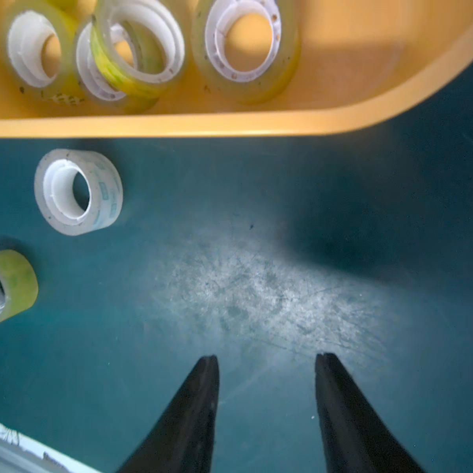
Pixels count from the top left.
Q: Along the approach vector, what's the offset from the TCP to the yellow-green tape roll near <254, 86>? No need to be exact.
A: 8 cm
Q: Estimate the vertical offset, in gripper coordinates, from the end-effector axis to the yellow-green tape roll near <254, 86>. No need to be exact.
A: up 9 cm
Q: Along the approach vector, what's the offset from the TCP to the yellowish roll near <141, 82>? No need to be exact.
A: 8 cm
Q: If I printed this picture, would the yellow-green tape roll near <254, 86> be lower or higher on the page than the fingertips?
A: higher
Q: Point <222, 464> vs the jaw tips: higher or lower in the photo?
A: lower
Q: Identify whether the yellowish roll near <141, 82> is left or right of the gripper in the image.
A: left
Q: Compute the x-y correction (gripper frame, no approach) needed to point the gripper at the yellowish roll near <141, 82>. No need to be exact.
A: left 6 cm and up 9 cm
